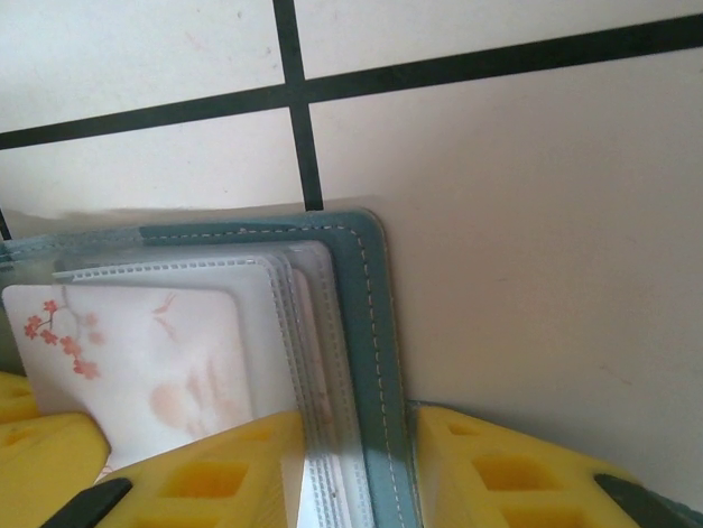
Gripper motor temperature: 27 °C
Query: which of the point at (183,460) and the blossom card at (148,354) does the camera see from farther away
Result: the blossom card at (148,354)
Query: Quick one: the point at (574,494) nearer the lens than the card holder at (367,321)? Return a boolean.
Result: true
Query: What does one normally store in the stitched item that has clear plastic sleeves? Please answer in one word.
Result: Cards
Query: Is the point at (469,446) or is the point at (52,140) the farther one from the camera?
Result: the point at (52,140)
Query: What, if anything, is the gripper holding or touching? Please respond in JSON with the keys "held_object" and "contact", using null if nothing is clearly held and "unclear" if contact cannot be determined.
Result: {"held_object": null, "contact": "unclear"}
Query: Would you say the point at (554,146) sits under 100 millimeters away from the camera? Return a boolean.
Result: true
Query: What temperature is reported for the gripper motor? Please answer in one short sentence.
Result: The gripper motor temperature is 27 °C.
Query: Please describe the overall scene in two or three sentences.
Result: A teal card holder with visible stitching and clear plastic sleeves lies on pale tiles separated by dark lines. A pale card decorated with red blossoms is visible at the left. Yellow gripper jaws with black parts appear along the lower part of the view.
